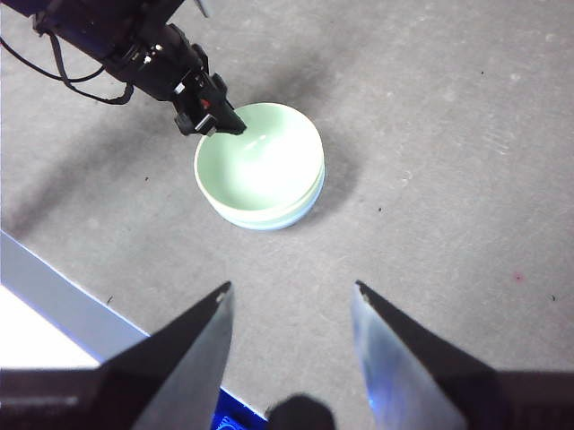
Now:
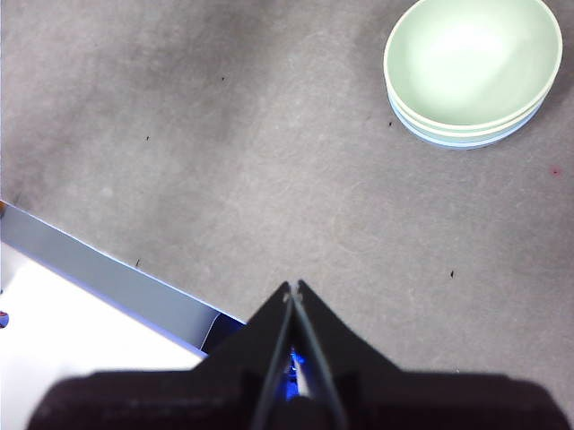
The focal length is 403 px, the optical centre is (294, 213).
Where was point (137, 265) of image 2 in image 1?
[109, 302]
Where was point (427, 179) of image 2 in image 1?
[407, 263]
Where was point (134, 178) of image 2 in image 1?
[125, 214]
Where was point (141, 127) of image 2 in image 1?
[142, 167]
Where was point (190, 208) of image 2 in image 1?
[177, 252]
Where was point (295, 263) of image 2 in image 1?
[273, 324]
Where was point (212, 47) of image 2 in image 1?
hidden
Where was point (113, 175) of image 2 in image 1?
[103, 207]
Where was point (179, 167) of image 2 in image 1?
[173, 212]
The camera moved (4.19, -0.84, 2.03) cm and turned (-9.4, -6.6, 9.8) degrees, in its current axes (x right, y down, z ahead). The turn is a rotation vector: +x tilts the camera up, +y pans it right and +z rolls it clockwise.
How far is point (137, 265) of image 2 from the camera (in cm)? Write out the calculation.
Same point in image 1: (109, 302)
Lens distortion: small
With the camera's turn undone = (109, 302) rotated by (9.4, 6.6, -9.8) degrees = (177, 257)
Parallax in x = 177 - 137 = 40 px
Pixels from centre = 177 - 294 = -117 px
Depth = (focal length × move right - pixels from centre × move ahead) / parallax = (403 × 4.19 - (-117) × 2.03) / 40 = (1688.57 - (-237.51)) / 40 = 1926.08 / 40 = 48.2 cm
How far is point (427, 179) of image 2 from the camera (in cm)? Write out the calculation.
Same point in image 1: (407, 263)
Lens distortion: small
With the camera's turn undone = (407, 263) rotated by (9.4, 6.6, -9.8) degrees = (460, 173)
Parallax in x = 460 - 427 = 33 px
Pixels from centre = 460 - 294 = 166 px
Depth = (focal length × move right - pixels from centre × move ahead) / parallax = (403 × 4.19 - 166 × 2.03) / 33 = (1688.57 - 336.98) / 33 = 1351.59 / 33 = 41.0 cm
